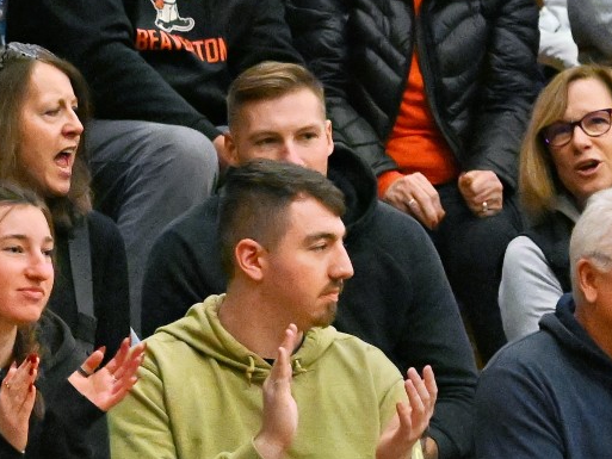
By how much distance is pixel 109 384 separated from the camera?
905 cm

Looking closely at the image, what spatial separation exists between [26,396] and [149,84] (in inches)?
138

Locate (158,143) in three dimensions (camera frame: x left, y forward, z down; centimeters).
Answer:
(39, 1208, -22)

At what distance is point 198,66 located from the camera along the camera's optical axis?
42.7 feet

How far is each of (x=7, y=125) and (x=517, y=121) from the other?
284cm

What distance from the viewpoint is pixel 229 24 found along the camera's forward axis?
13.2 m

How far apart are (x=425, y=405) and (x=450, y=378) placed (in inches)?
67.7

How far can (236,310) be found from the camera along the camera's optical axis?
1010cm

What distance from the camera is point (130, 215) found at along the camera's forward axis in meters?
12.1

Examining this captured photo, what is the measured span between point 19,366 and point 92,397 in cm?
34

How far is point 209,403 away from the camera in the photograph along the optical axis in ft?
32.4

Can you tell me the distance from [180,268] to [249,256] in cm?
81

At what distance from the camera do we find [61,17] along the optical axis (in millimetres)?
12692

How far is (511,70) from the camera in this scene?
1339 cm

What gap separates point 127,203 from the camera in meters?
12.1

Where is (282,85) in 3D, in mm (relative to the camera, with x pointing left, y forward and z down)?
(58, 11340, -353)

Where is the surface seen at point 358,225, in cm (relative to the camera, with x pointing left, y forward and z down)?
(-13, 1116, -1)

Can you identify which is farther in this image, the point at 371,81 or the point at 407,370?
the point at 371,81

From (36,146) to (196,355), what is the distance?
902mm

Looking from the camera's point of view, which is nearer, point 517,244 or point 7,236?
point 7,236
